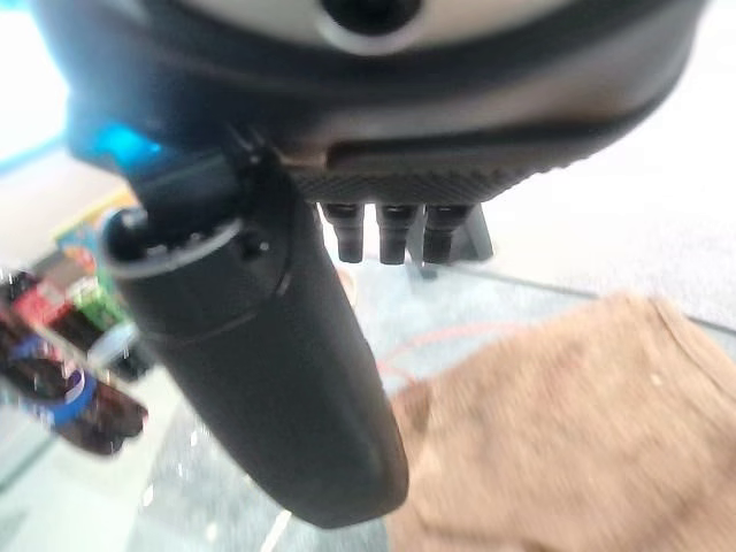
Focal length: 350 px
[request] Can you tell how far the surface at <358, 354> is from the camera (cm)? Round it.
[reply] roughly 8cm
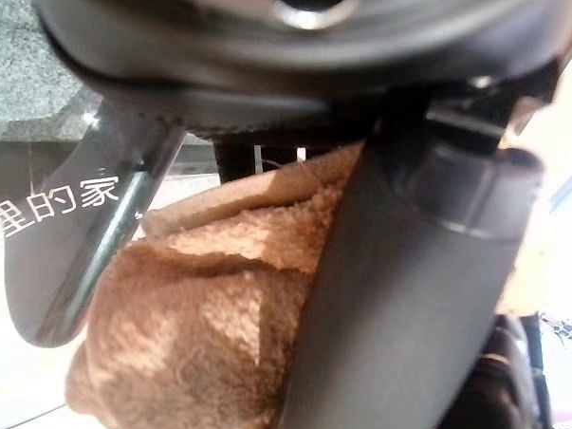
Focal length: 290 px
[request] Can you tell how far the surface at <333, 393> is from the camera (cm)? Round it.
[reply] roughly 7cm
